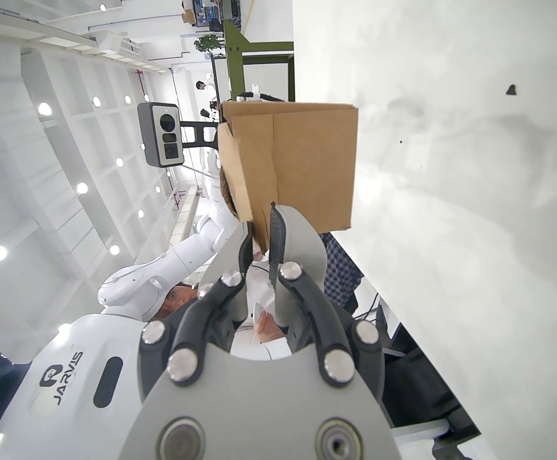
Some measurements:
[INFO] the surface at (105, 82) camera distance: 4549 millimetres.
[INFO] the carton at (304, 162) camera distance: 137 millimetres.
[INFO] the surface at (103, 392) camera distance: 265 millimetres.
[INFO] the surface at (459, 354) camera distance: 208 millimetres.
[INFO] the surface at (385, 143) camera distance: 272 millimetres.
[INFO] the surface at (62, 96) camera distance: 3483 millimetres.
